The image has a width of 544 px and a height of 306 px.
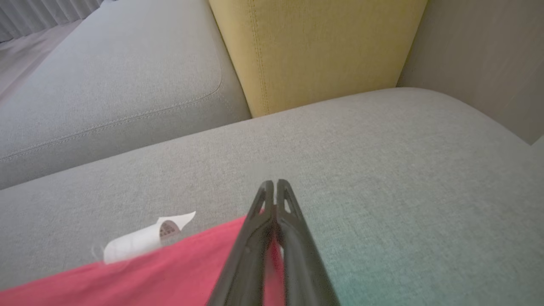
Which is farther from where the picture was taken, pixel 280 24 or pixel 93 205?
pixel 280 24

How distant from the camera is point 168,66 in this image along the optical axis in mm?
431

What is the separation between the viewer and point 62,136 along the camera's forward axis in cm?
35.7

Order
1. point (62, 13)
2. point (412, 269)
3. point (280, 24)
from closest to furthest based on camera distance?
point (412, 269)
point (280, 24)
point (62, 13)

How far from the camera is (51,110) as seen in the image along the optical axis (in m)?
0.374

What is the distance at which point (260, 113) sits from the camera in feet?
1.352

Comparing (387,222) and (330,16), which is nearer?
(387,222)

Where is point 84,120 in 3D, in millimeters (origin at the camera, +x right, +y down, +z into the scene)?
(-336, -90, 364)

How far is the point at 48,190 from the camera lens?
0.756ft

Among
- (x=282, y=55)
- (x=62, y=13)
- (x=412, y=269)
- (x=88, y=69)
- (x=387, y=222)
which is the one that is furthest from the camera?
(x=62, y=13)

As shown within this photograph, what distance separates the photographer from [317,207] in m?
0.175

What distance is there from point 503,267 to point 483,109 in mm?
283

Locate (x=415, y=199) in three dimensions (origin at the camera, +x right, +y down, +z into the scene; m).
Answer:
(0.121, 0.024, 0.174)

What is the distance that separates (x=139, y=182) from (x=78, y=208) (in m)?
0.061

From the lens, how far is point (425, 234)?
0.507 feet

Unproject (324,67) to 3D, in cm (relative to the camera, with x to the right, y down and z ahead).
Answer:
(8.4, -16.5, 33.4)

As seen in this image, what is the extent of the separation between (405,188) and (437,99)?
0.190 m

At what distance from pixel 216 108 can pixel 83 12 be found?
11.520 feet

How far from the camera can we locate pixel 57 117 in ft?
1.202

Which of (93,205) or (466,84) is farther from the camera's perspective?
(466,84)

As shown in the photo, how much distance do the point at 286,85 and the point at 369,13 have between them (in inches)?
5.96

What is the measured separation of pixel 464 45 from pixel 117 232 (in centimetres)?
50.1

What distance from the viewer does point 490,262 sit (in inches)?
5.48
